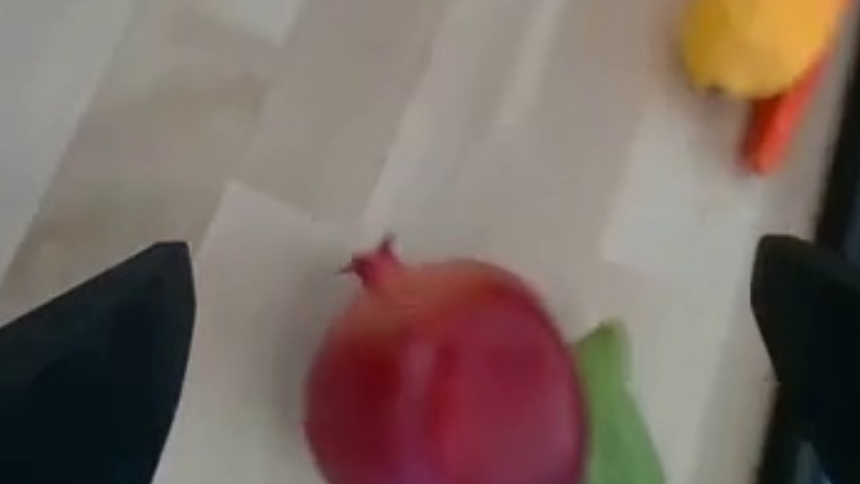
the lemon @ (759, 26) lateral offset from jaws: right: 13 cm
Wrist camera up/down from the gripper's centerline toward the red fruit @ (444, 425): down
fingertips to the lemon @ (759, 26) along approach axis: 20 cm
